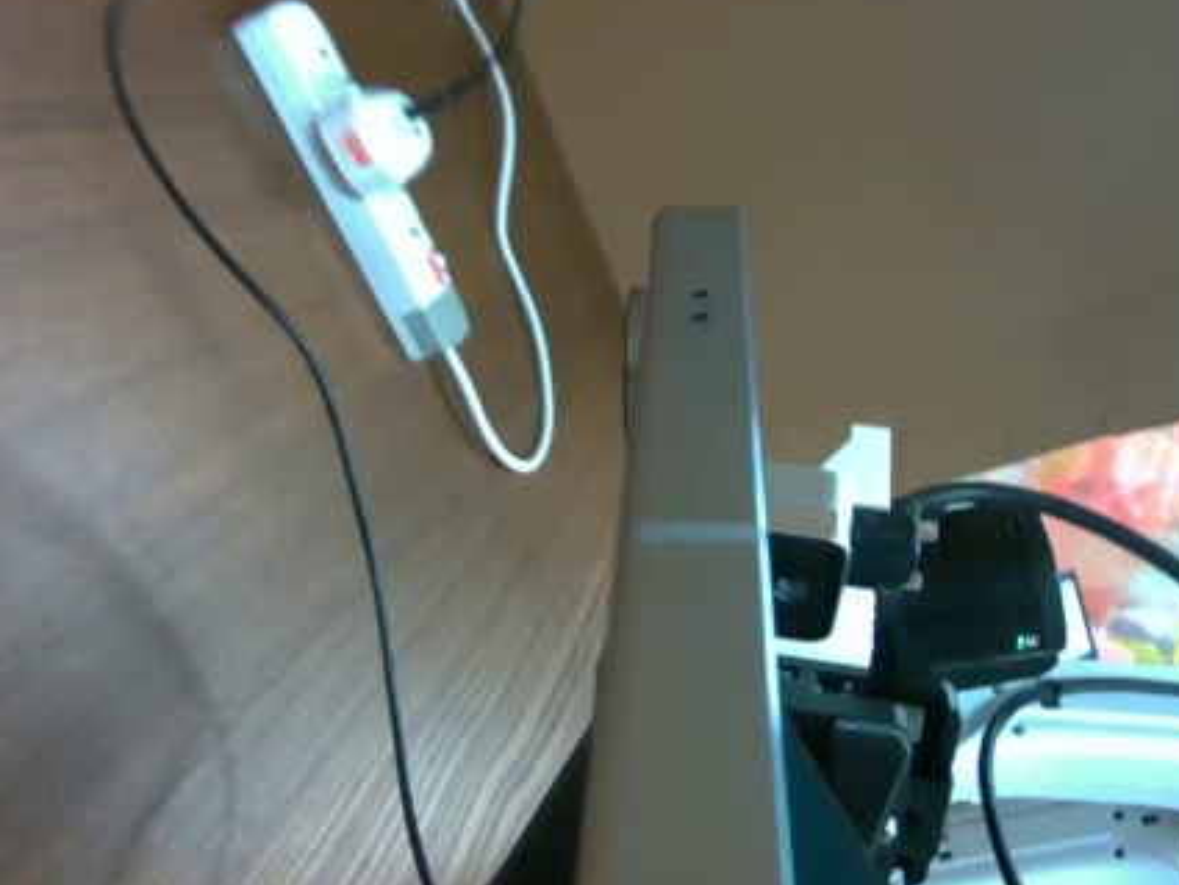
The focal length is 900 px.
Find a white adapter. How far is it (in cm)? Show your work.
Location: (362, 142)
Endpoints: (322, 197), (430, 140)
Span in the image = sqrt((430 - 322)**2 + (197 - 140)**2) = 122 px
Physical span ~ 6.8 cm
Distance from the camera = focal length * physical span / span in the image = 900 * 6.8 / 122 = 50.2 cm
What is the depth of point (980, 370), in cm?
92.1
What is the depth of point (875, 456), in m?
0.239
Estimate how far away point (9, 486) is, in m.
0.295
